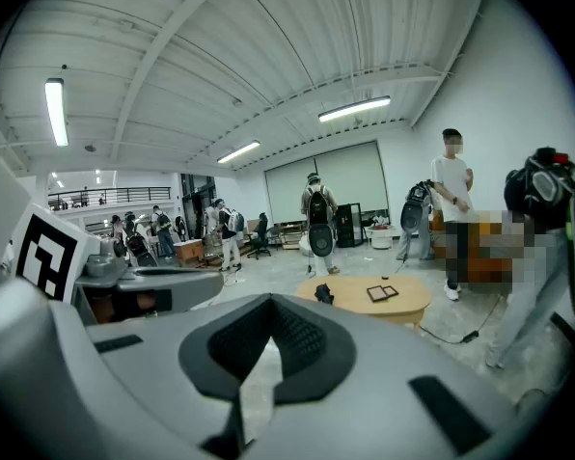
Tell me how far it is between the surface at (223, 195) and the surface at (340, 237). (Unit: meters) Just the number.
4.30
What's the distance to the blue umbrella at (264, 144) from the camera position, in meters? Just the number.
Blue umbrella not found.
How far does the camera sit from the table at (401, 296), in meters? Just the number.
0.77
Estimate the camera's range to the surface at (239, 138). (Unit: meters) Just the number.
2.64
